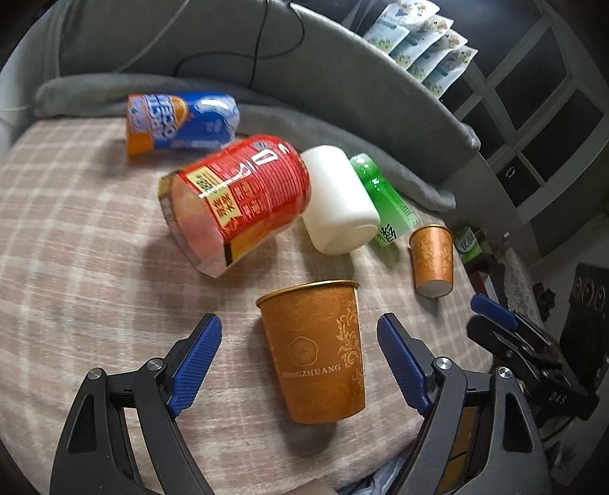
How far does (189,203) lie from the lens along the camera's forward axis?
0.137 m

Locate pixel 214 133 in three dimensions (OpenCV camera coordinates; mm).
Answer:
(-90, -126, 211)

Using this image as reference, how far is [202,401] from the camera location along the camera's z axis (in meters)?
0.123

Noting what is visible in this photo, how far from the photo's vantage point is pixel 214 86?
24.2cm

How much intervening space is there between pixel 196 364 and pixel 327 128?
34.1 centimetres

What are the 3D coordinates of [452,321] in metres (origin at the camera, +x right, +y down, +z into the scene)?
(0.241, 0.107, 0.303)

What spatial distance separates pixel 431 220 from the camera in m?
0.450

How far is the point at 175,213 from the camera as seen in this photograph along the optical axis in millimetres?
169

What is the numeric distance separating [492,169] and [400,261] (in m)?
1.930

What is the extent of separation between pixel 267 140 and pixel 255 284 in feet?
0.379

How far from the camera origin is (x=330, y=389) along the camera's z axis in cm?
11.7

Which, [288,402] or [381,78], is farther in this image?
[381,78]

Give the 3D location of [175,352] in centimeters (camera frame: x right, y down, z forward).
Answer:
(-5.1, 4.1, 8.1)

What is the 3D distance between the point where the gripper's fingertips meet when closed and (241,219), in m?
0.064

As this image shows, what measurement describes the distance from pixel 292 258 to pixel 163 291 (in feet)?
0.395

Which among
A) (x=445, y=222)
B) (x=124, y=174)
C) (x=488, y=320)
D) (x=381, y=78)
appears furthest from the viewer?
(x=445, y=222)

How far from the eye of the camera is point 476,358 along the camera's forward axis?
0.295 meters

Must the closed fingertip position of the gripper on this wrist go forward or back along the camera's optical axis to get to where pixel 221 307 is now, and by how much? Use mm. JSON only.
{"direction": "forward", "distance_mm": 36}

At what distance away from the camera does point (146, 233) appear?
16.3 centimetres

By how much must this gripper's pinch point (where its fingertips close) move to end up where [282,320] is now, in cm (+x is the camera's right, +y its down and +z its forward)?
(-1.0, 0.4, 0.1)

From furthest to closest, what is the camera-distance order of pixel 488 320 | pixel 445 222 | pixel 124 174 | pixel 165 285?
pixel 445 222 > pixel 124 174 > pixel 165 285 > pixel 488 320

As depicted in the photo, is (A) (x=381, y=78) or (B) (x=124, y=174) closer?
(B) (x=124, y=174)

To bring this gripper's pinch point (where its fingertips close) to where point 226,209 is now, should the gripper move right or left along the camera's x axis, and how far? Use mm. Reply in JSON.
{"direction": "left", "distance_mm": 41}

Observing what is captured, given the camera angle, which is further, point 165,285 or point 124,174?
point 124,174

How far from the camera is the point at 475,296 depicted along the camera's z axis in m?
0.183

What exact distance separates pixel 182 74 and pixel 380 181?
31.3 cm

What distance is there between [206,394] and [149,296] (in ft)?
0.262
